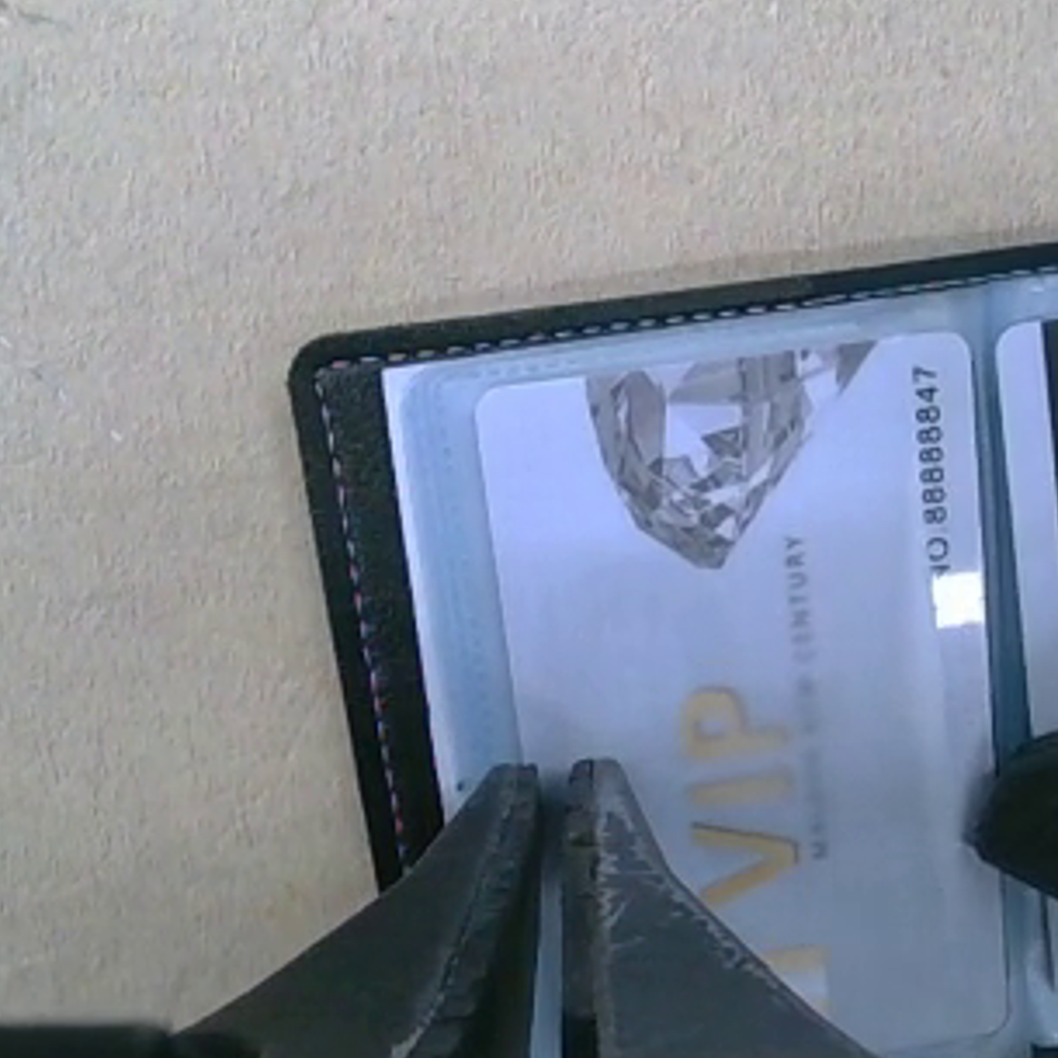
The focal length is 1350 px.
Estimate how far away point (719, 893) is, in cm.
15.7
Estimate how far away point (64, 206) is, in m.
0.143
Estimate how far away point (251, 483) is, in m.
0.150
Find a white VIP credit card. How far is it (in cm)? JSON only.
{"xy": [737, 539], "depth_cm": 14.9}
